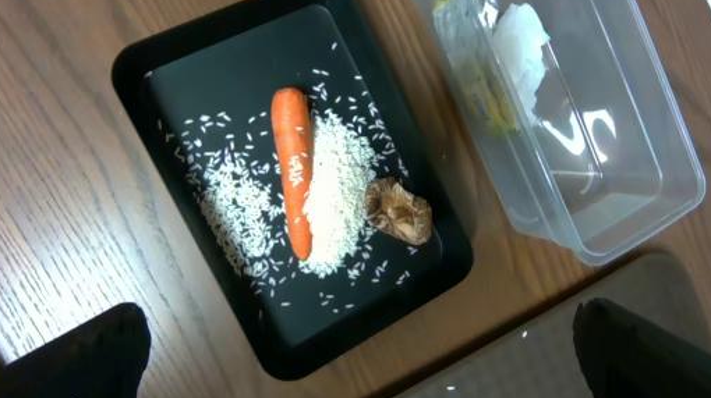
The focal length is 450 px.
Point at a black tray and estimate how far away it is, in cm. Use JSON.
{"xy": [209, 68], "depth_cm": 36.3}
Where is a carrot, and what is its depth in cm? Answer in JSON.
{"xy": [290, 116], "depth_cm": 35.3}
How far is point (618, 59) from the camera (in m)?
0.379
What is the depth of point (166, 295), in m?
0.352
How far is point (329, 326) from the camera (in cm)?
37.9
